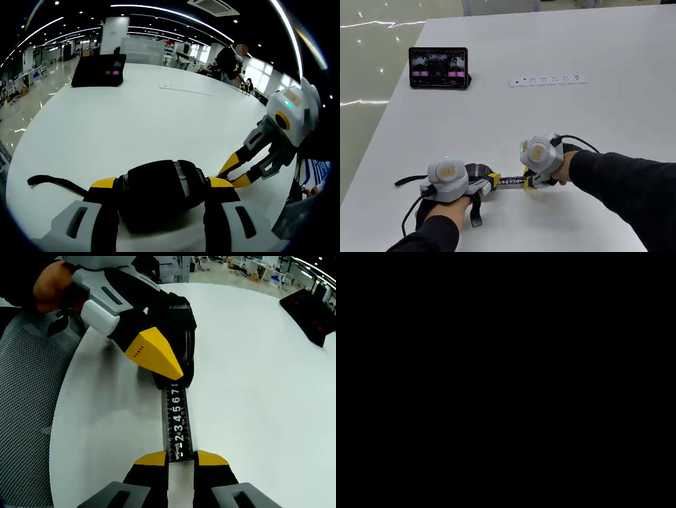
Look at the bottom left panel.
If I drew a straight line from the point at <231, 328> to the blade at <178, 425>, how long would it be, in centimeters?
Close to 19.5 cm.
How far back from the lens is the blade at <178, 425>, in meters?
0.128 m from the camera.
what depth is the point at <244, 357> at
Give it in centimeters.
18.1 cm, roughly.
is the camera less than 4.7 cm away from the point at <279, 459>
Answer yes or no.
No
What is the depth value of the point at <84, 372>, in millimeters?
I'd say 199 mm.
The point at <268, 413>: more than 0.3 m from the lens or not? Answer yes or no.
No
